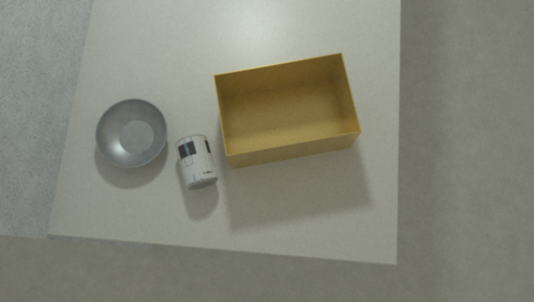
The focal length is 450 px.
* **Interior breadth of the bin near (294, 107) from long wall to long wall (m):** 0.179
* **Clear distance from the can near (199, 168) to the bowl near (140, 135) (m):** 0.024
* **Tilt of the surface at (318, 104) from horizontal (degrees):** 0
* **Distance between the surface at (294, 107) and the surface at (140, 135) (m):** 0.375
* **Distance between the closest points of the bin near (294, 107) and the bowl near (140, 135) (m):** 0.129
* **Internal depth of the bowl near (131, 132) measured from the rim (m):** 0.038
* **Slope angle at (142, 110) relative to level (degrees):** 36
